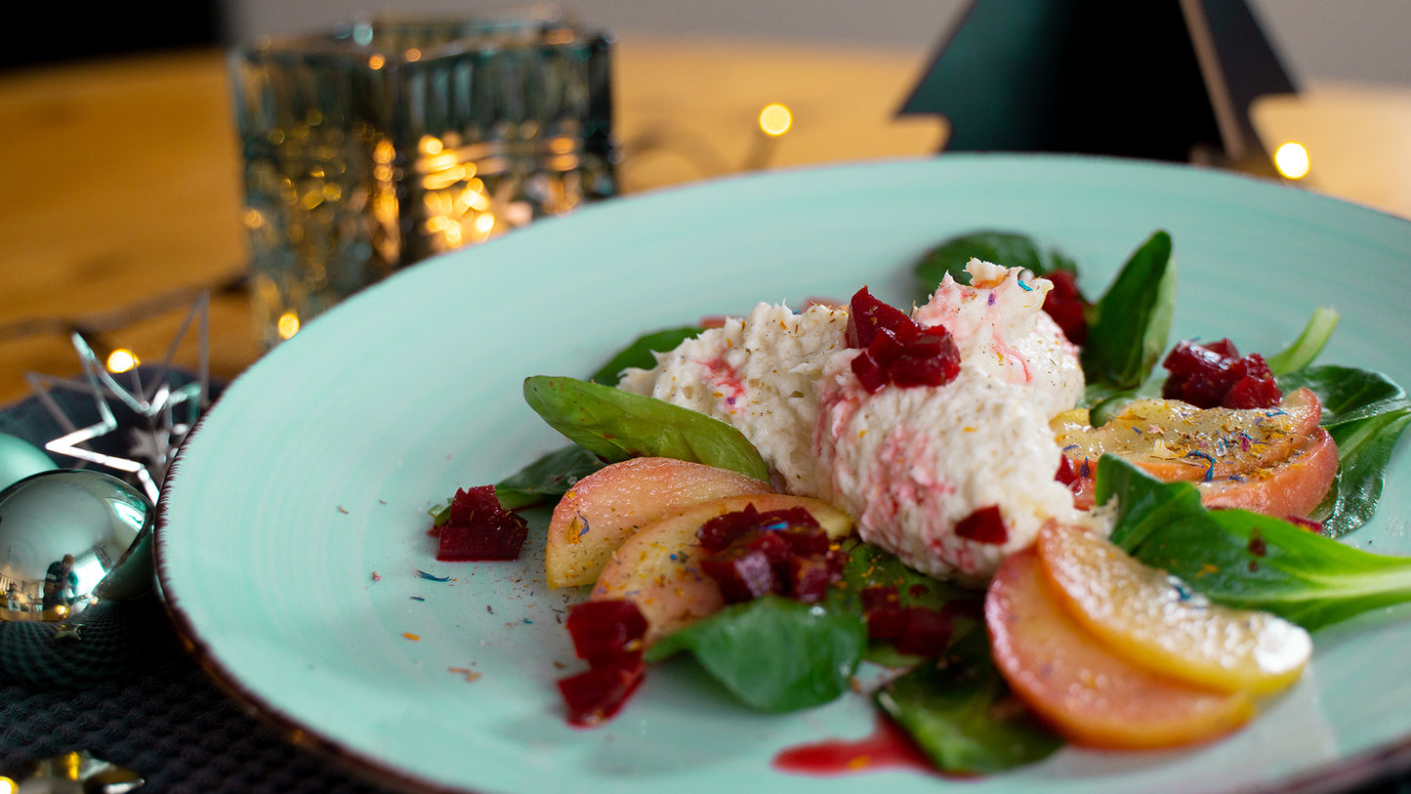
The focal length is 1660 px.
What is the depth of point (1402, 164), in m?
0.482
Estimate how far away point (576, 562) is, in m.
0.287
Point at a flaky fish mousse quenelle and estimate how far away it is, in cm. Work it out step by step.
Location: (902, 425)
Edges: (631, 370), (1058, 450)
Apparent span = √((1058 − 631)² + (450 − 370)²) = 434 px
Real span ≈ 7.5 cm
Depth = focal length × real span ÷ apparent span = 1660 × 7.5 ÷ 434 = 28.7 cm
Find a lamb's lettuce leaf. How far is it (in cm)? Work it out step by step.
Location: (637, 426)
Edges: (523, 393), (764, 463)
Apparent span = √((764 − 523)² + (463 − 393)²) = 251 px
Real span ≈ 4.6 cm
Depth = focal length × real span ÷ apparent span = 1660 × 4.6 ÷ 251 = 30.4 cm
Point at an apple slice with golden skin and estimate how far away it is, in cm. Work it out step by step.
Location: (1214, 450)
Edges: (1056, 436), (1335, 461)
Apparent span = √((1335 − 1056)² + (461 − 436)²) = 280 px
Real span ≈ 5.1 cm
Depth = focal length × real span ÷ apparent span = 1660 × 5.1 ÷ 280 = 30.2 cm
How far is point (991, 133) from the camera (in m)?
0.465
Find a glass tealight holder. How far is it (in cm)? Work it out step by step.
Location: (409, 148)
Edges: (246, 210), (609, 72)
Apparent span = √((609 − 246)² + (210 − 72)²) = 388 px
Real span ≈ 10.0 cm
Depth = focal length × real span ÷ apparent span = 1660 × 10.0 ÷ 388 = 42.8 cm
